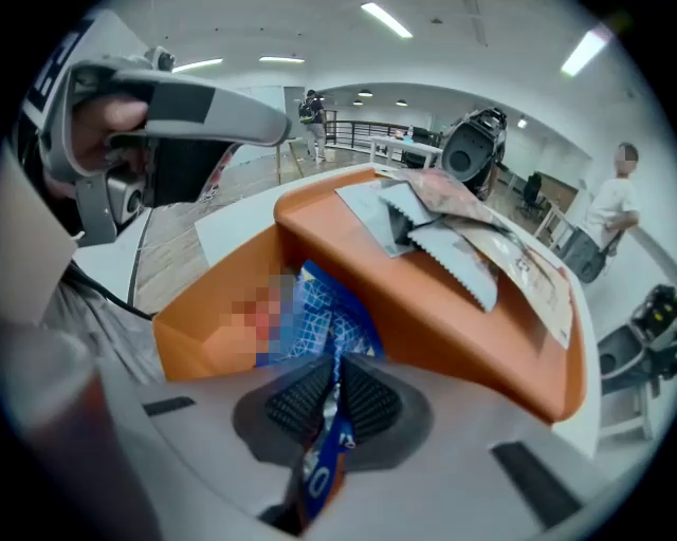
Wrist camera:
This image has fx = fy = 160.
(1) how far away is the packets @ column 465, row 227 from the camera in this shot
Solution: 76 millimeters
(2) I want to know how far pixel column 382, row 237 is from the camera.
Solution: 95 millimeters
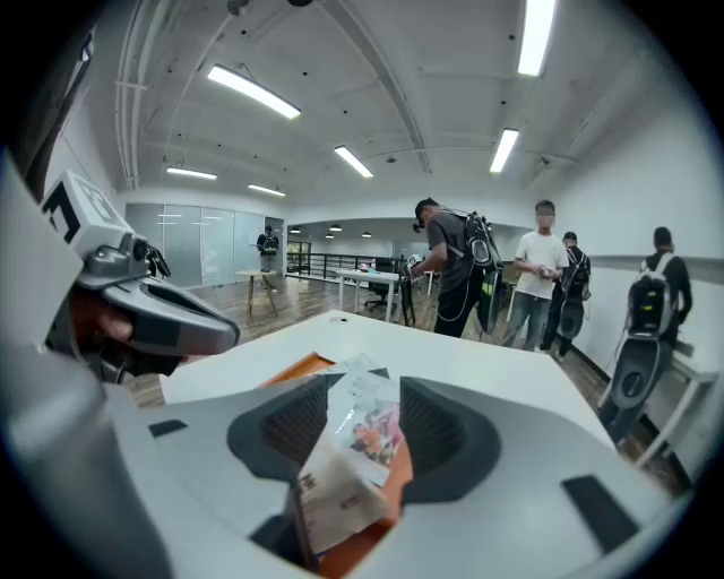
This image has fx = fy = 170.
(3) how far away is pixel column 493, row 208 from the camera in this shot
Solution: 3165 millimeters
(4) I want to know how far pixel column 273, row 344 is from the camera.
Solution: 398 millimeters
